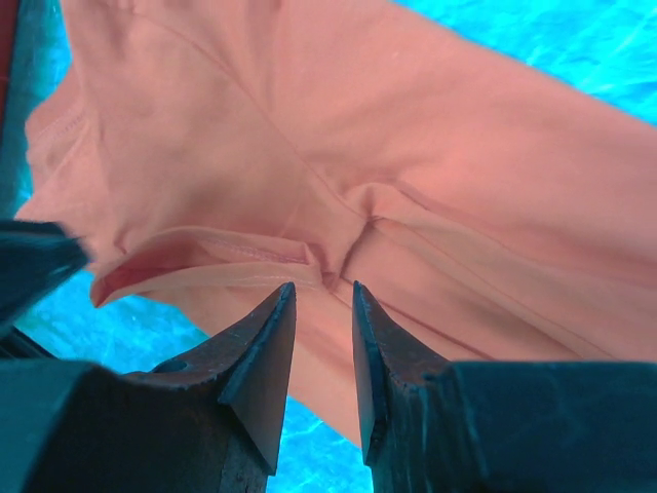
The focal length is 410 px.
How far does the spot at pixel [231, 62] lie from the point of view of this shot?
A: 22.7 centimeters
B: 10.9 centimeters
C: 47.3 centimeters
D: 98.4 centimeters
A
Distance of the spot at pixel [298, 314] from the lens?
A: 54.2 centimeters
B: 11.5 centimeters
C: 25.0 centimeters
C
How far does the camera sit from the spot at pixel [403, 48]?
A: 4.5 centimeters
B: 41.6 centimeters
C: 9.5 centimeters
D: 19.9 centimeters
D
Checking: how far is the spot at pixel [298, 314] from the spot at pixel [403, 48]?
A: 16.0 centimeters
B: 163.2 centimeters
C: 34.7 centimeters
D: 75.2 centimeters
A
Guess how far the spot at pixel [428, 305] is from the lens.
A: 47.8 centimeters
B: 22.4 centimeters
B
